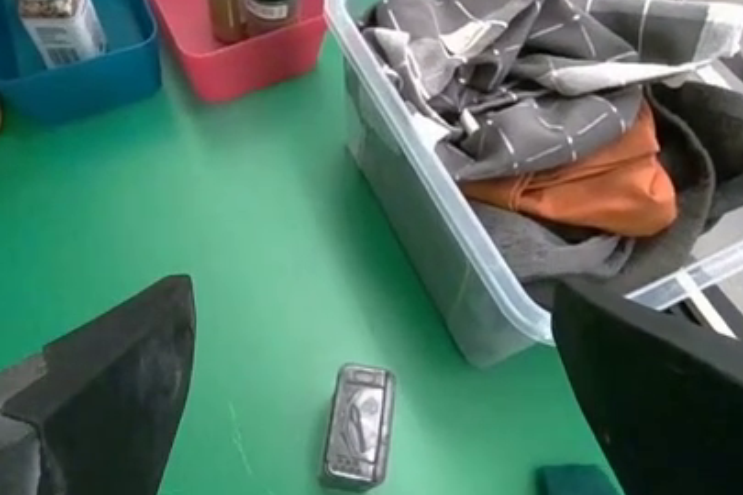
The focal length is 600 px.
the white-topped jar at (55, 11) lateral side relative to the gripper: Left
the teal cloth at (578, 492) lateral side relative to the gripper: Right
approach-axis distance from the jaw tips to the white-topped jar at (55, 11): 36.1 centimeters
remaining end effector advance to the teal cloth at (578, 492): 17.0 centimeters
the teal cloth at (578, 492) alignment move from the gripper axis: Right: 14.0 centimeters, then down: 22.8 centimeters
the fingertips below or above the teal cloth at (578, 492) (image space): Above
